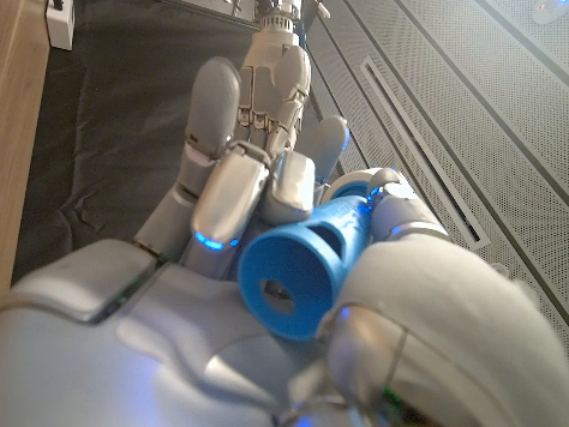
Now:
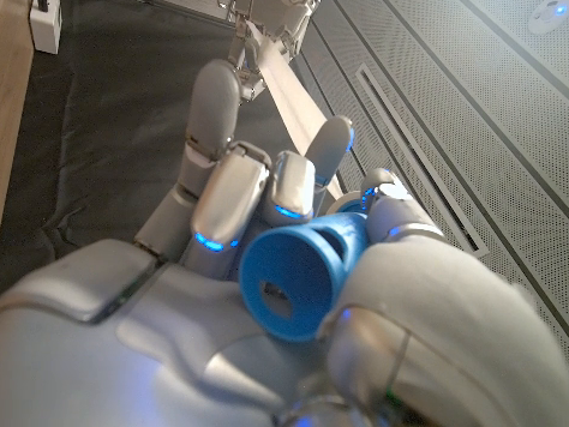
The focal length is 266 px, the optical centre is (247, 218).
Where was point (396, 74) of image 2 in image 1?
[399, 66]
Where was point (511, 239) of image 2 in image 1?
[512, 228]
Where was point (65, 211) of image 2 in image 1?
[80, 194]
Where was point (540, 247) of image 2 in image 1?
[541, 237]
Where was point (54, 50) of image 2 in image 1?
[69, 47]
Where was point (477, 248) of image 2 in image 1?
[478, 239]
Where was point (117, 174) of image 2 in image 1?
[127, 161]
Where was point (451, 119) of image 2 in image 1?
[454, 109]
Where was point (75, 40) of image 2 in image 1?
[86, 37]
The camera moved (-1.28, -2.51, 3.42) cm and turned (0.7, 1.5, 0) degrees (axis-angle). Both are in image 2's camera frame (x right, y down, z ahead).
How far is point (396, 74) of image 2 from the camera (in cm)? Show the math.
In image 1: (399, 66)
Lens distortion: small, but non-square pixels can throw off triangulation
Depth by eye ≈ 117.5 cm
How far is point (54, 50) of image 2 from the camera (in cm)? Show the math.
In image 1: (69, 47)
Lens distortion: small, but non-square pixels can throw off triangulation
Depth by eye ≈ 63.0 cm
